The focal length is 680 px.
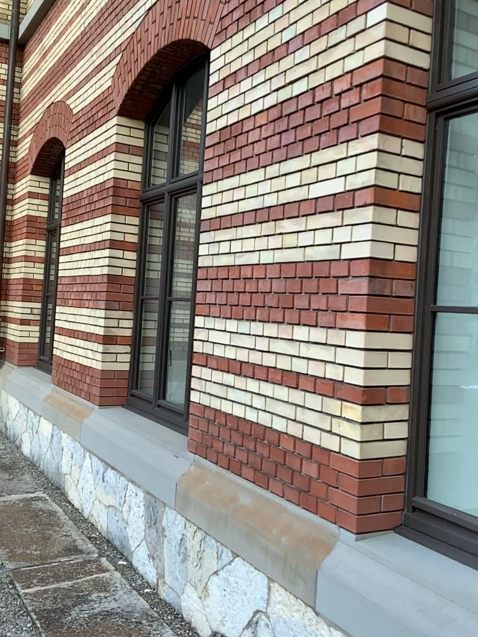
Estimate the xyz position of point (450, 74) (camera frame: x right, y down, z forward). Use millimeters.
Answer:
(894, -1032, 2823)

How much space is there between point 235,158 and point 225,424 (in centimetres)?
141

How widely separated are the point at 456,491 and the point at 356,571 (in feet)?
2.45

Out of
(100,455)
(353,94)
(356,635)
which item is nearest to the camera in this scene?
(356,635)

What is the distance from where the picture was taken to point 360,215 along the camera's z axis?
8.78ft

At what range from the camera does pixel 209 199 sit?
3.78m

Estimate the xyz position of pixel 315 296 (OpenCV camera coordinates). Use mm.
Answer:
(329, -98, 2911)

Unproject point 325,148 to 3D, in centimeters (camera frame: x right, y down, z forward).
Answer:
(37, -73, 287)

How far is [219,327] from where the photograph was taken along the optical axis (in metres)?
3.66

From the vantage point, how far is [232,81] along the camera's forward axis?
12.1ft

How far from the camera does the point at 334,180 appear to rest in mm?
2809

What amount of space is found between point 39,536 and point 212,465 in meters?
1.63

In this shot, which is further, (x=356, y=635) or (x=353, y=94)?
(x=353, y=94)

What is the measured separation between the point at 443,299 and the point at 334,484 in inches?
35.7

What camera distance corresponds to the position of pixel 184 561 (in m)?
3.74

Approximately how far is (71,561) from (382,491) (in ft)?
8.07

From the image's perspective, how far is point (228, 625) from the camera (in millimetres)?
3252

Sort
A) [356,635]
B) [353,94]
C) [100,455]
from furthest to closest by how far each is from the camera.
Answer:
[100,455] → [353,94] → [356,635]

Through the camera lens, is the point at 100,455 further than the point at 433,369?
Yes

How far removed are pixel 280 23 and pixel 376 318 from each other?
62.3 inches

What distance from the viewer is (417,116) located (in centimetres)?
265

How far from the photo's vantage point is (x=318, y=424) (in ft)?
9.39
